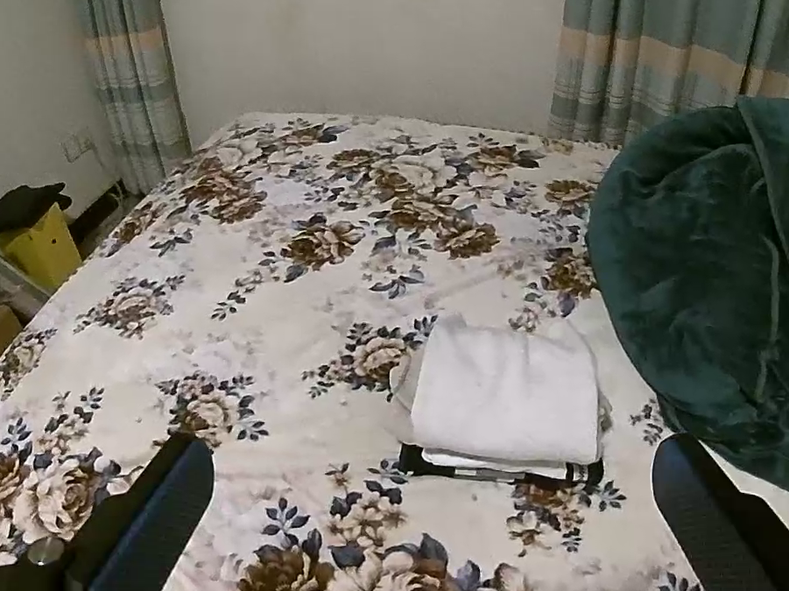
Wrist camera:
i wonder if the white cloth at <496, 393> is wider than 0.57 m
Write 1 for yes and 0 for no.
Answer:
0
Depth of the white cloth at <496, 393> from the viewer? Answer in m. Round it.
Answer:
0.68 m
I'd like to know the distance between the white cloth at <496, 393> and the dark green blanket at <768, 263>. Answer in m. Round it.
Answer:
0.55 m
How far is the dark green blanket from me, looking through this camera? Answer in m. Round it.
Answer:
0.81 m
